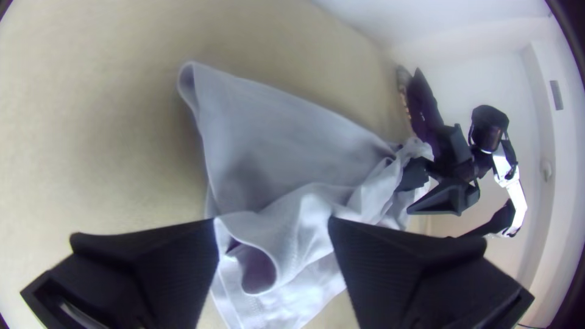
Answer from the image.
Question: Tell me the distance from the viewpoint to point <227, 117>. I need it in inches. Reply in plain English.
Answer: The z-distance from the camera to point <227, 117> is 5 inches.

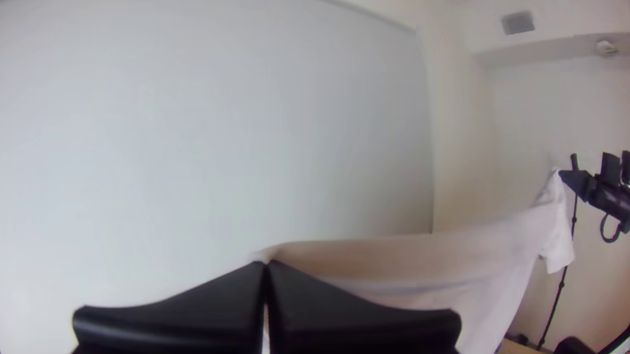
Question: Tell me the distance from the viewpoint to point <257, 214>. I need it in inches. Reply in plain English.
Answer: The z-distance from the camera to point <257, 214> is 32 inches.

